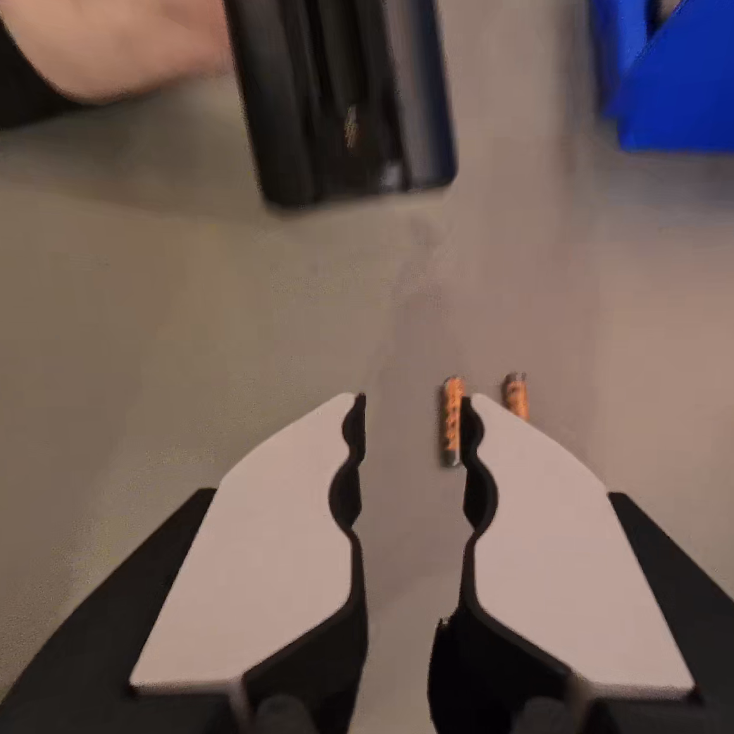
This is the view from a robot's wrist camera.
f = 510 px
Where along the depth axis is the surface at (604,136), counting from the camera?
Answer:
~315 mm
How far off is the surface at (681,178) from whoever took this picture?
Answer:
~299 mm
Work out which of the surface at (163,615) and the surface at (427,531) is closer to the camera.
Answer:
the surface at (163,615)
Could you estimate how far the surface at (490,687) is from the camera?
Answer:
~67 mm
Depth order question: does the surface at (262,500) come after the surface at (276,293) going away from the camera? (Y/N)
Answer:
N
